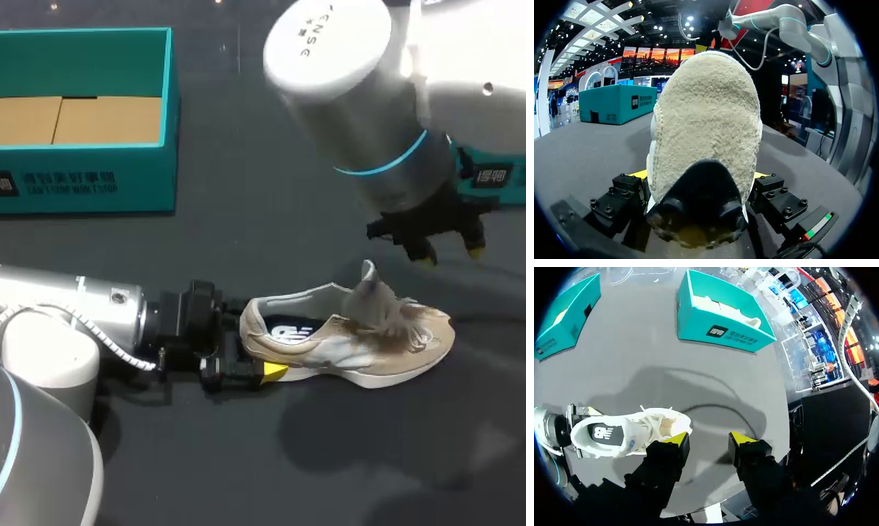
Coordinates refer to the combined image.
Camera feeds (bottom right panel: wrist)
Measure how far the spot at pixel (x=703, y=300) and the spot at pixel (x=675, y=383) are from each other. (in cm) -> Approx. 42.7 centimeters
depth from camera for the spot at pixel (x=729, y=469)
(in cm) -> Approx. 33.2 centimeters
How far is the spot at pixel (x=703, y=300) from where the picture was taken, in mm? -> Approx. 416 millimeters
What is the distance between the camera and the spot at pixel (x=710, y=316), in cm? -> Approx. 24.8 centimeters
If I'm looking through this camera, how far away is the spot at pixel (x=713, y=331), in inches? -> Approx. 12.5 inches
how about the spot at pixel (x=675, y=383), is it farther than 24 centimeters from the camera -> Yes
